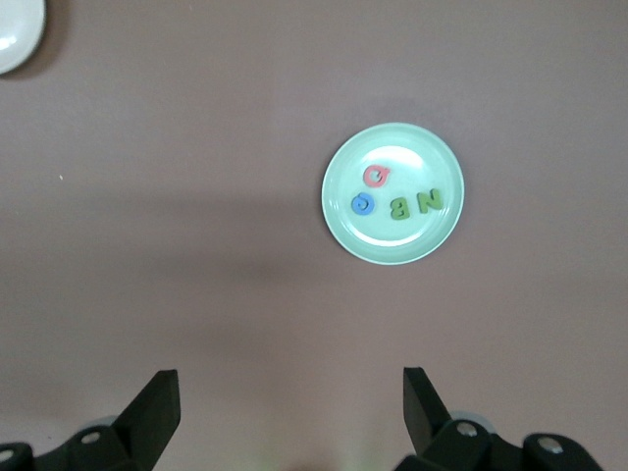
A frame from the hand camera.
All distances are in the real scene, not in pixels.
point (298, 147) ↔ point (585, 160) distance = 40.7 centimetres.
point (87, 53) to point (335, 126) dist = 36.3 centimetres.
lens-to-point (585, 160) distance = 53.3 centimetres.
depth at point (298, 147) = 54.7 centimetres.
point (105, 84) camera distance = 53.8 centimetres.
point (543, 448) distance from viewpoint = 9.3 centimetres.
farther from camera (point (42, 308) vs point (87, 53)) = Point (42, 308).
